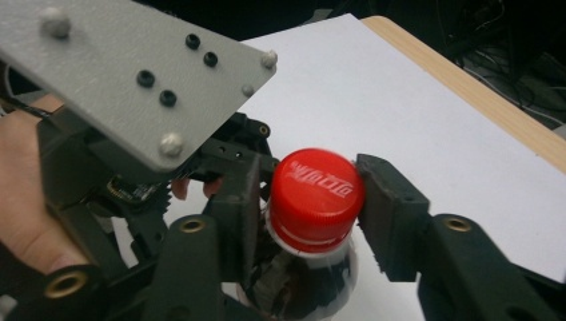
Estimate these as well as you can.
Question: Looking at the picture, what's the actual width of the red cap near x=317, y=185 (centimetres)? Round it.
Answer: I'd put it at 3 cm.

